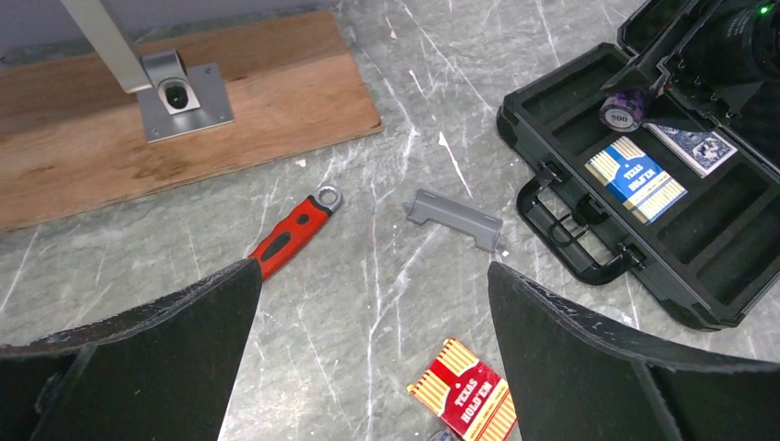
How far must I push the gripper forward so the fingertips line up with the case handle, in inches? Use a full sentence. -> The fingertips would come level with the case handle after a forward move of 5.8 inches.
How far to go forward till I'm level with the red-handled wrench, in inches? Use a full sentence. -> Counting only the direction the gripper points, the red-handled wrench is ahead of the jaw tips by 7.3 inches.
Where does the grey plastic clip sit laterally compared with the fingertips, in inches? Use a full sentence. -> Centering the tool tip on the grey plastic clip calls for a sideways translation of 2.1 inches right.
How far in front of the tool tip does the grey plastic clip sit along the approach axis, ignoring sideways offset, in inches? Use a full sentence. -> The axial distance from the jaws to the grey plastic clip is 8.8 inches.
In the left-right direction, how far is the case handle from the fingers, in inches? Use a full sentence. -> The arm's lateral step to align the jaws with the case handle is 8.8 inches right.
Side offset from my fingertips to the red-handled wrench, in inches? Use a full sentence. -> Compared with the fingertips, the red-handled wrench sits off to the side by 3.5 inches left.
